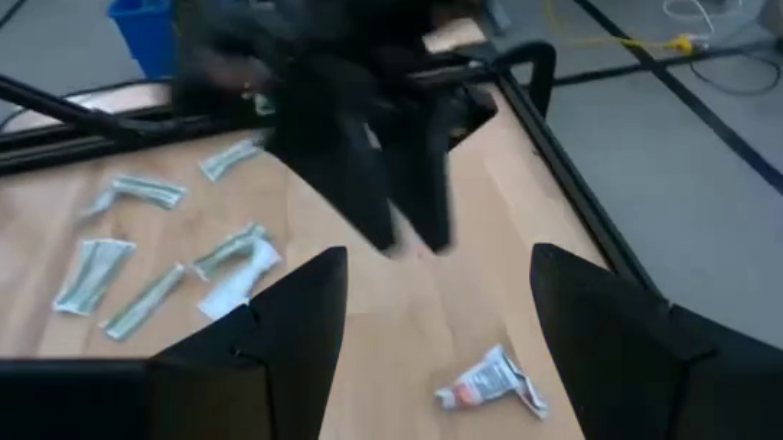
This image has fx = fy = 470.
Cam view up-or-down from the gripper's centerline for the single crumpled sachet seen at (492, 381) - Down
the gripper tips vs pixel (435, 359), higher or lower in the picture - Higher
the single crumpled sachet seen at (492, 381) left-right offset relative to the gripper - 0.068 m right
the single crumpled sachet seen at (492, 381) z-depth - 0.368 m
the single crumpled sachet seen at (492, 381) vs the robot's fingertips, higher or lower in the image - Lower
